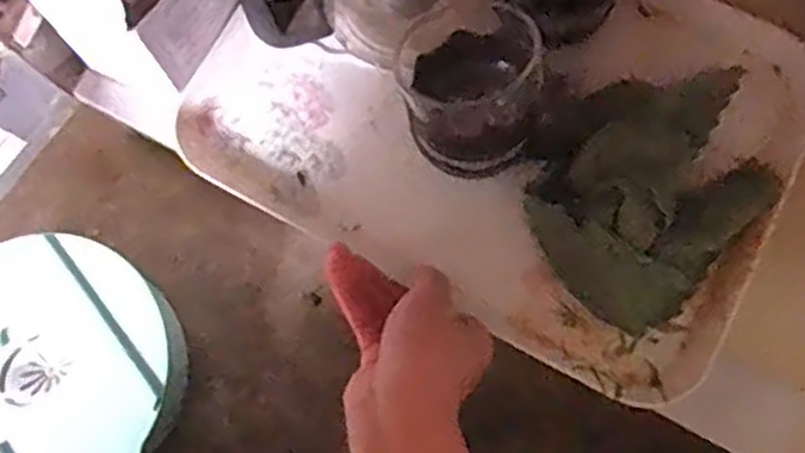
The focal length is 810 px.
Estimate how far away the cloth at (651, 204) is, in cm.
46.6
